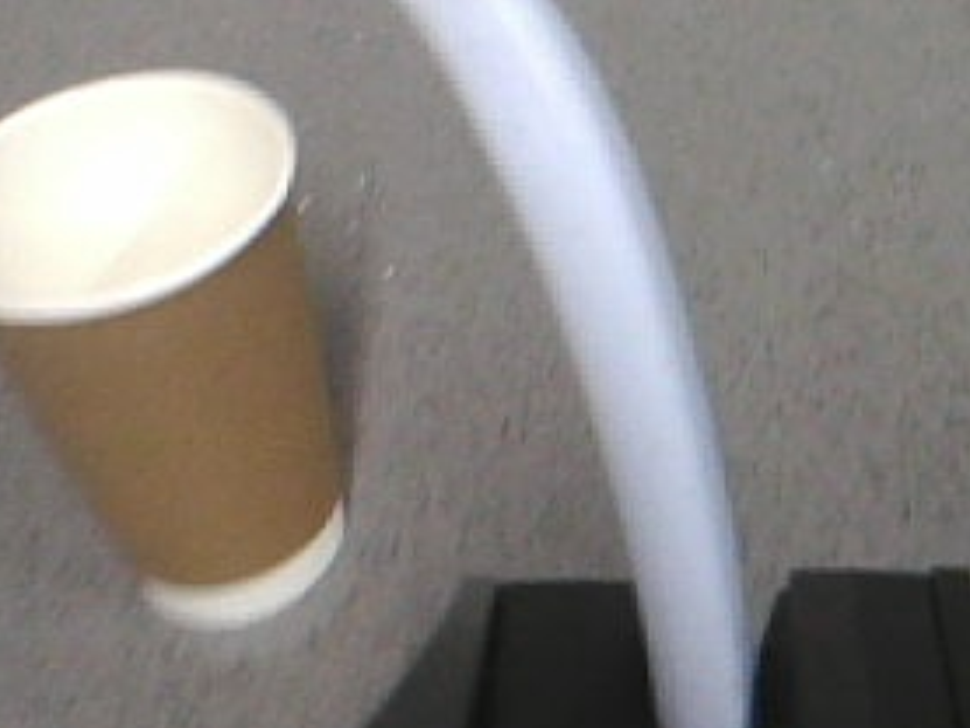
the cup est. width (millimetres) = 72
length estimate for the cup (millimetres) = 142
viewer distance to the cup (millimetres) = 448
